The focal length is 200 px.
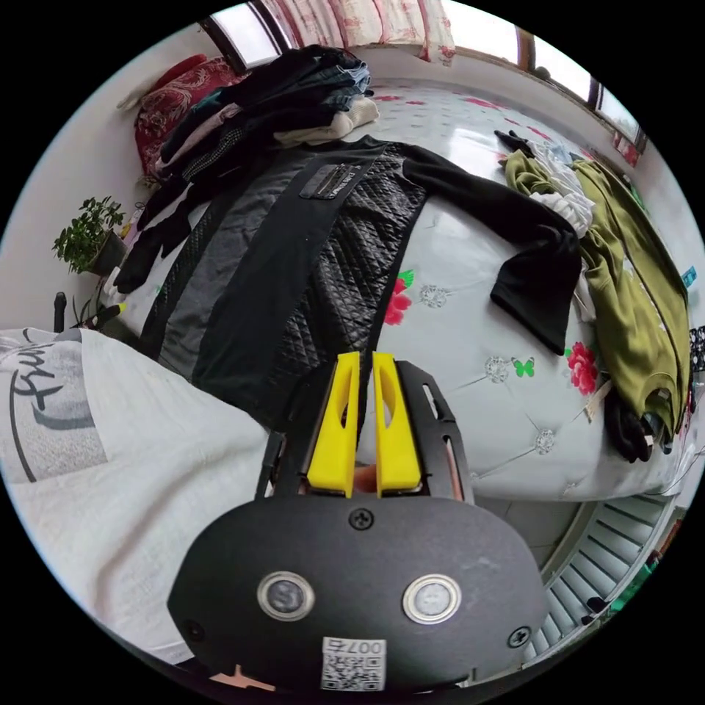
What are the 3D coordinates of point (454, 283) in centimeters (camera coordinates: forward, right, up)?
(30.0, 16.6, 12.1)

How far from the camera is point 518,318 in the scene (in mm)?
265

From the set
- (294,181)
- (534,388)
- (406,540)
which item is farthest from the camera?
(294,181)

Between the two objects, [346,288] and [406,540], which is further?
[346,288]

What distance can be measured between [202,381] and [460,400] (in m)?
0.458

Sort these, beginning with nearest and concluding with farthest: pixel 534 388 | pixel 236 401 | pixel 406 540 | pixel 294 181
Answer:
pixel 406 540, pixel 534 388, pixel 236 401, pixel 294 181

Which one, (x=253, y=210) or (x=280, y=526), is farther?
(x=253, y=210)

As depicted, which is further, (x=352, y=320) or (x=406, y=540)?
(x=352, y=320)

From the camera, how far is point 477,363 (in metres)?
0.272

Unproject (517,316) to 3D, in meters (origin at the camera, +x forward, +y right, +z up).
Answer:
(0.265, 0.263, 0.067)

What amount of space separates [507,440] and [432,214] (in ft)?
1.385

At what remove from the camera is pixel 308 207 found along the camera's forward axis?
374mm

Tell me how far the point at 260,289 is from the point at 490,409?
436 mm

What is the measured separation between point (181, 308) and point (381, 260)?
467mm

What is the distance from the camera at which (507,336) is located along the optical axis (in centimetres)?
27.1

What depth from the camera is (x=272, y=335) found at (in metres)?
0.325

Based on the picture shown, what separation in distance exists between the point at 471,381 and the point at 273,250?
0.430 m

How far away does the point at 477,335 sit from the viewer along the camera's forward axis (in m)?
0.280

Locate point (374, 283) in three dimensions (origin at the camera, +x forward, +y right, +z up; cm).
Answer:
(30.4, 3.2, 11.4)

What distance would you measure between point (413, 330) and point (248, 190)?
1.996 feet

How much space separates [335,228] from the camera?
0.345 m

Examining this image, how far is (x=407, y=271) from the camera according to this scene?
0.318 m

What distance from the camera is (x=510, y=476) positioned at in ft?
0.763
